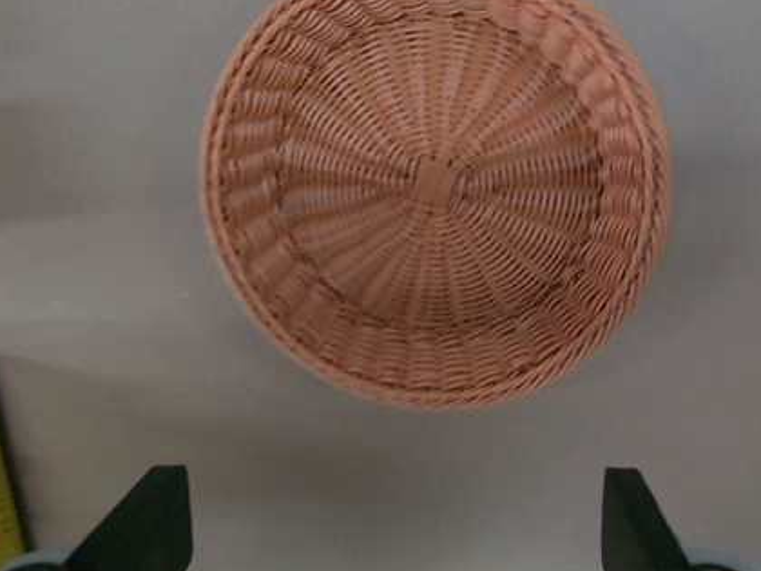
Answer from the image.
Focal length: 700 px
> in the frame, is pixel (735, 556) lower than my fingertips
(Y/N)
Y
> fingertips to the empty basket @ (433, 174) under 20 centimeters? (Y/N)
N
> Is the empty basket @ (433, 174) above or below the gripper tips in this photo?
above
